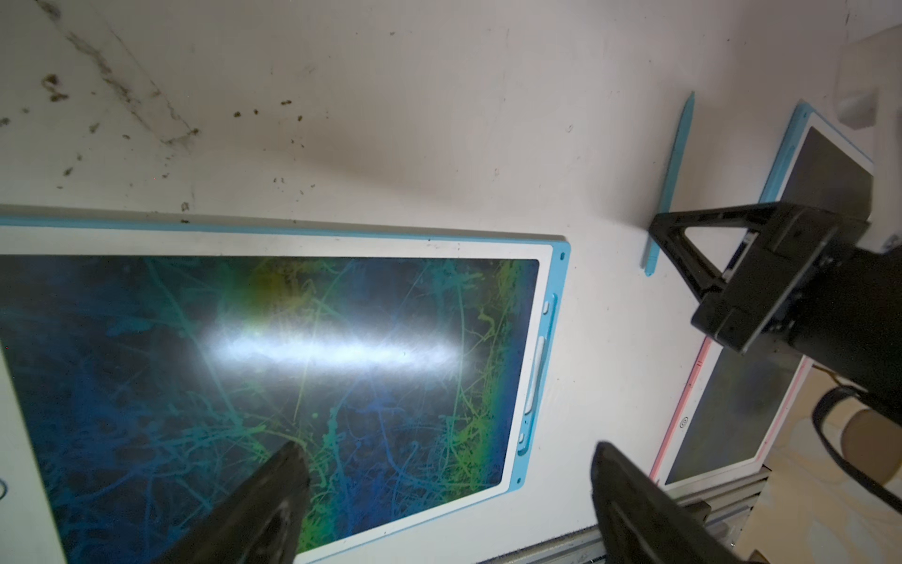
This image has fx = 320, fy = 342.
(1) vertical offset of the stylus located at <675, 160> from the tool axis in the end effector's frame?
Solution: Up 5.7 cm
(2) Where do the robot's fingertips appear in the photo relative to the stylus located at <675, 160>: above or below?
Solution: Below
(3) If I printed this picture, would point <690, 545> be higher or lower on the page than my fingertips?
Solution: Lower
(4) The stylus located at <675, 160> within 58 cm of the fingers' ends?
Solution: Yep
